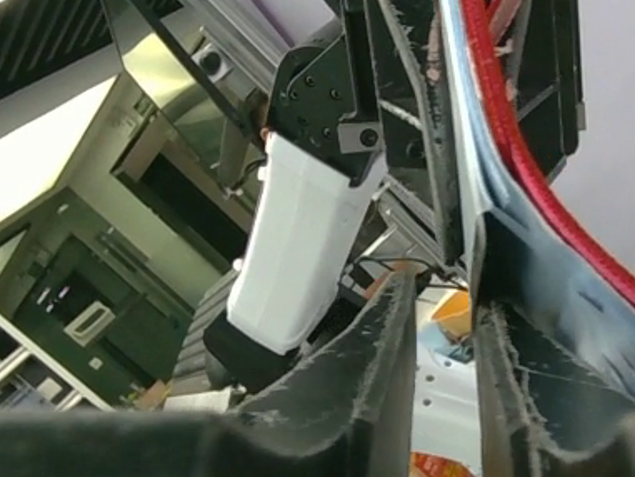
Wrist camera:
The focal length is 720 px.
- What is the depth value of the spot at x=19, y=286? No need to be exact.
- 470 centimeters
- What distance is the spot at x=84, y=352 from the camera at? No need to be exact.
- 474 centimeters
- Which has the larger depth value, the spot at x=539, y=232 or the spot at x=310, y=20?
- The spot at x=310, y=20
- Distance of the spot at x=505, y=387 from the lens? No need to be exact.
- 8 centimeters
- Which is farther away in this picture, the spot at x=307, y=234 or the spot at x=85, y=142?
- The spot at x=85, y=142
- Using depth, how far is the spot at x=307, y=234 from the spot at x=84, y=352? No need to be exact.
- 458 centimeters
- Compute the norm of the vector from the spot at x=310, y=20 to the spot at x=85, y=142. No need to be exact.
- 445 centimeters
